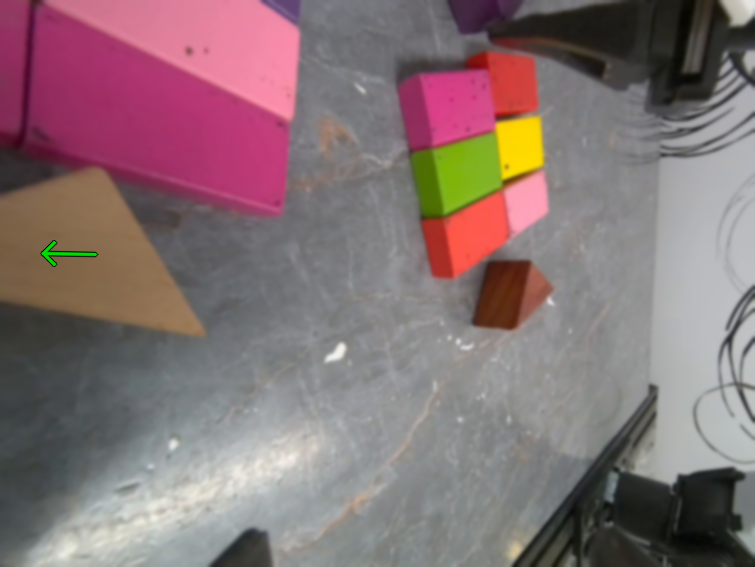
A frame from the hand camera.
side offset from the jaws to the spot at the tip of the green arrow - 7.4cm to the left
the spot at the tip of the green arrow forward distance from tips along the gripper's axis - 1.2cm
